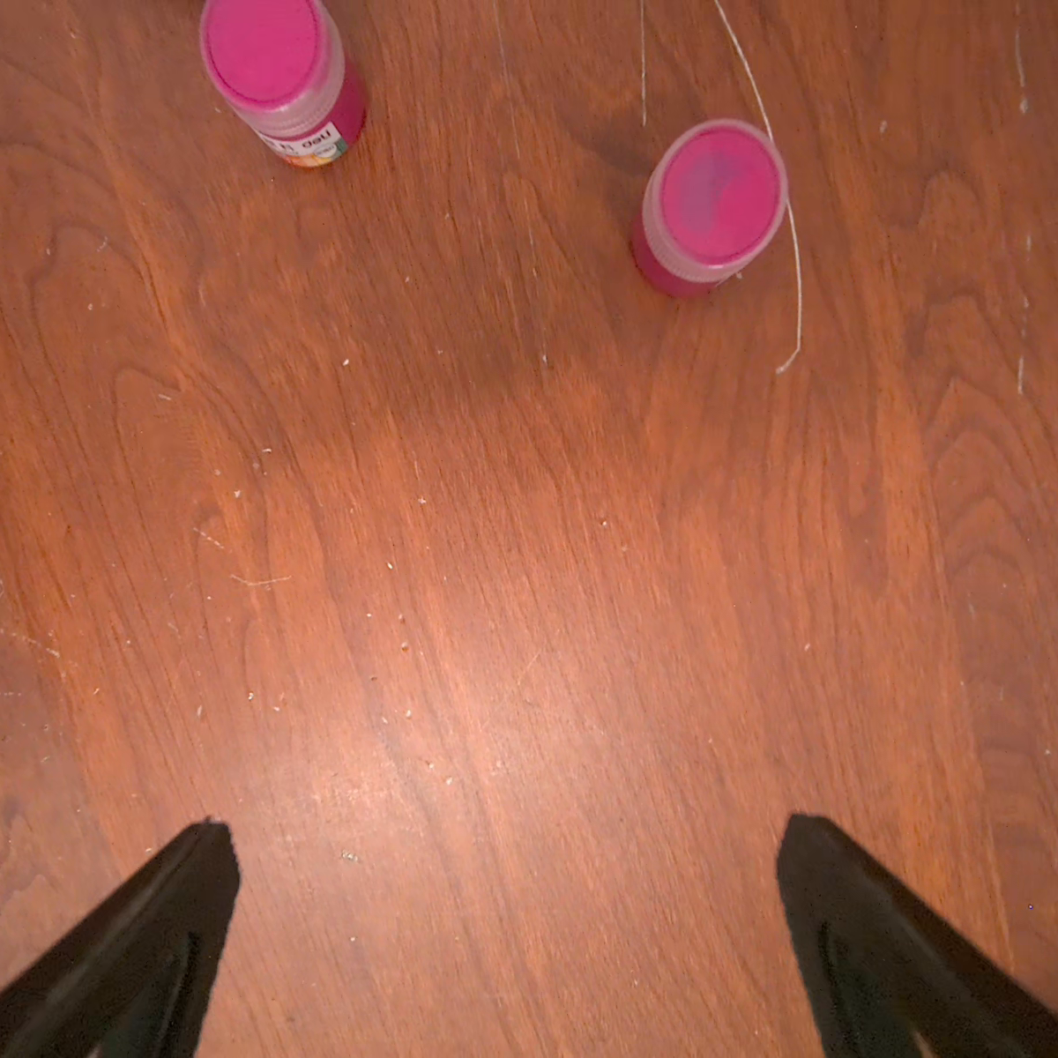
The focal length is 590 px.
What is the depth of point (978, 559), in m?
0.190
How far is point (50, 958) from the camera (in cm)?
6.7
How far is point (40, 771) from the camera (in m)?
0.214
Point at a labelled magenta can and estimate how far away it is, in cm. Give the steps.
Pixel: (284, 75)
Edge pixels: (227, 100), (343, 47)
Size in the image = √((343 − 227)² + (100 − 47)²) = 128 px
True size ≈ 3.2 cm
Depth = focal length × true size / size in the image = 590 × 3.2 / 128 = 14.8 cm
